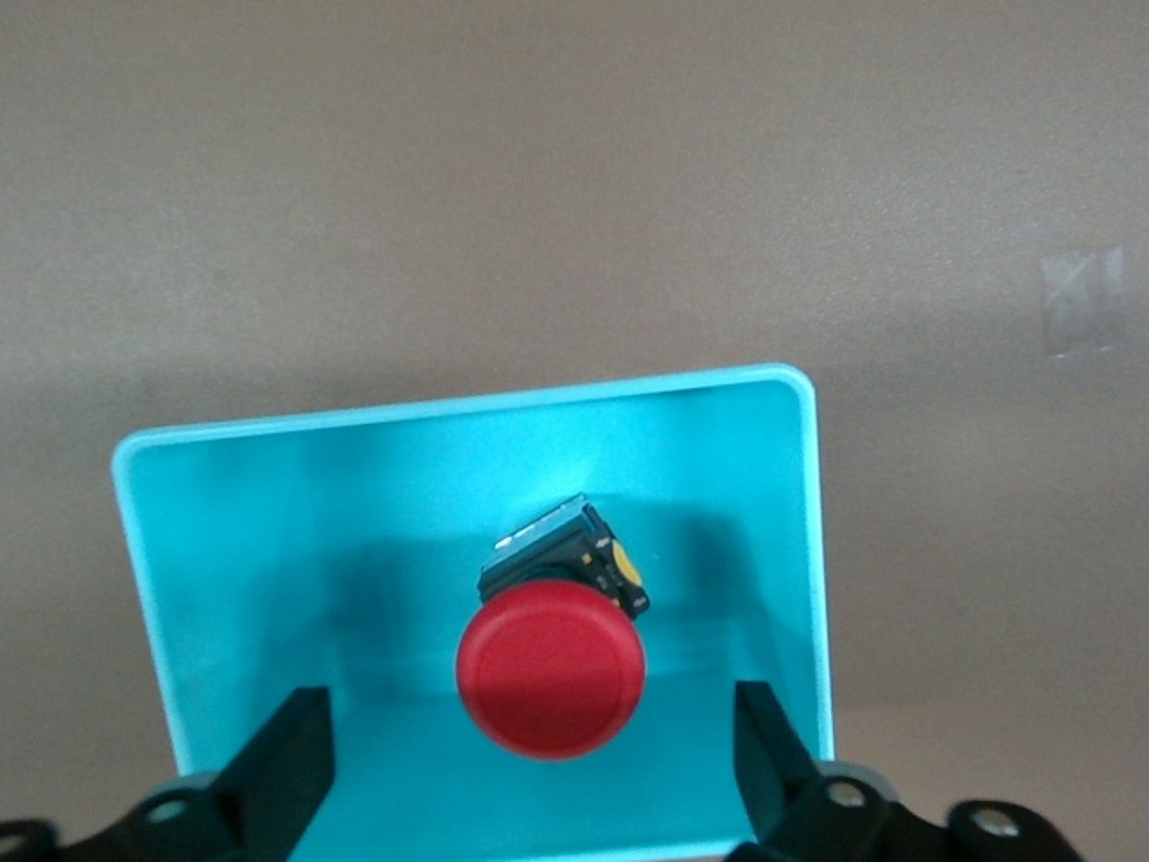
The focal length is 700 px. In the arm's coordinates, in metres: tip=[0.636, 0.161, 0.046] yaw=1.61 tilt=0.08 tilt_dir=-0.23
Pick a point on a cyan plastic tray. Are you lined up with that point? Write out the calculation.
Cyan plastic tray: pixel (216, 521)
Spot straight below the gripper: (536, 701)
Offset right in the image ≈ -0.074 m
Offset up in the image ≈ 0.044 m
Image right, in the arm's axes = (cos(yaw), sin(yaw)) = (cos(1.61), sin(1.61)) = (-0.039, 0.999)
Image up, in the arm's axes = (-sin(yaw), cos(yaw)) = (-0.999, -0.039)
Move = offset right * image right + offset up * image up = -0.074 * (-0.039, 0.999) + 0.044 * (-0.999, -0.039) = (-0.041, -0.076) m
Target = tip + move = (0.636, 0.161) + (-0.041, -0.076) = (0.595, 0.085) m
Length of the move = sqrt((-0.041)^2 + (-0.076)^2) = 0.086 m
Lined up (within 0.02 m)? 0.086 >= 0.02, so no
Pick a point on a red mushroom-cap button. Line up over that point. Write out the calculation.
Red mushroom-cap button: pixel (552, 672)
Spot straight below the gripper: (536, 701)
Offset right in the image ≈ 0.006 m
Offset up in the image ≈ 0.019 m
Image right, in the arm's axes = (cos(yaw), sin(yaw)) = (cos(1.61), sin(1.61)) = (-0.039, 0.999)
Image up, in the arm's axes = (-sin(yaw), cos(yaw)) = (-0.999, -0.039)
Move = offset right * image right + offset up * image up = 0.006 * (-0.039, 0.999) + 0.019 * (-0.999, -0.039) = (-0.019, 0.005) m
Target = tip + move = (0.636, 0.161) + (-0.019, 0.005) = (0.617, 0.166) m
Length of the move = sqrt((-0.019)^2 + 0.005^2) = 0.01965 m
Lined up before the move (within 0.02 m)? 0.01965 < 0.02, so yes
